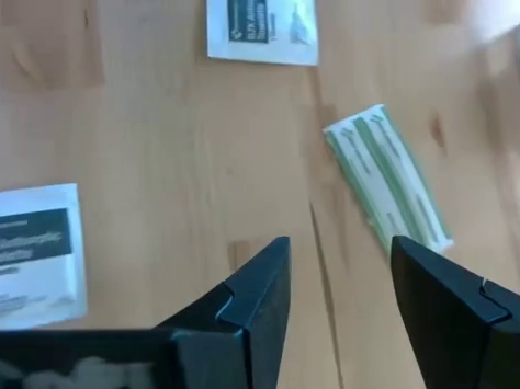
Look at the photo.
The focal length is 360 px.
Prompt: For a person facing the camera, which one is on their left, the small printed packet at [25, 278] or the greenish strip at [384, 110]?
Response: the greenish strip

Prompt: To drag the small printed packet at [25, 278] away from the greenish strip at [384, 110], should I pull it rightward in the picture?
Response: no

